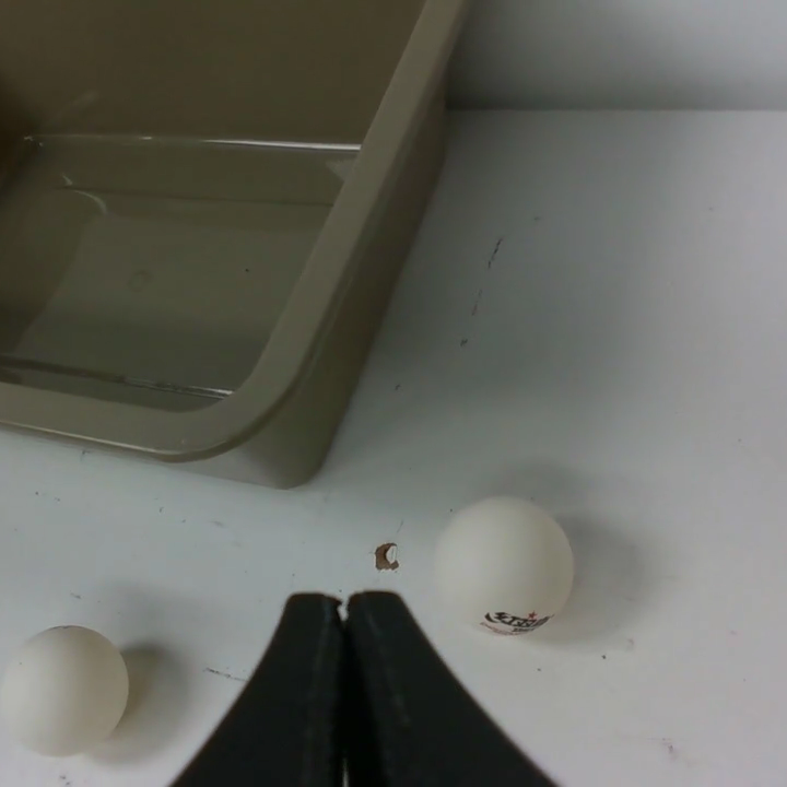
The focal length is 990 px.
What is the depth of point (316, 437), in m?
0.326
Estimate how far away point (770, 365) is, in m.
0.321
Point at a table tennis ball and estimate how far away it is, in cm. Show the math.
Pixel: (504, 561)
Opposite edges: (435, 566), (573, 566)
Apparent size = 573 - 435 = 138 px
Physical size ≈ 3.9 cm
Depth = focal length · physical size / apparent size = 990 · 3.9 / 138 = 28.0 cm
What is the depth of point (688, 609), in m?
0.290
